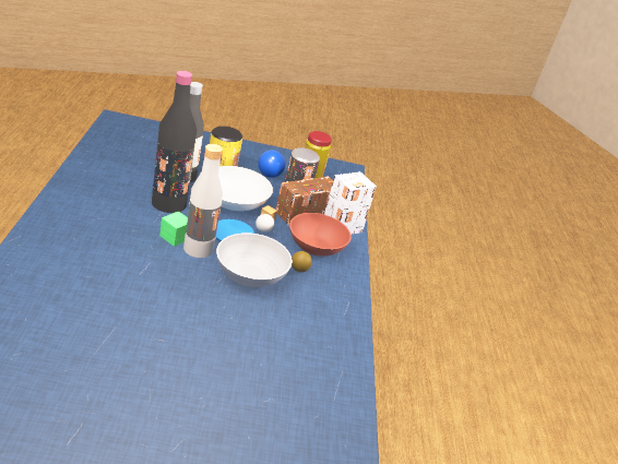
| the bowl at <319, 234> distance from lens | 1.48 meters. |
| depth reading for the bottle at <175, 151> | 1.35 meters. |
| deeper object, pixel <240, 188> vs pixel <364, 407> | Pixel <240, 188>. |
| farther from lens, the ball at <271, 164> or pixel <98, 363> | The ball at <271, 164>. |
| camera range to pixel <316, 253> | 1.39 meters. |
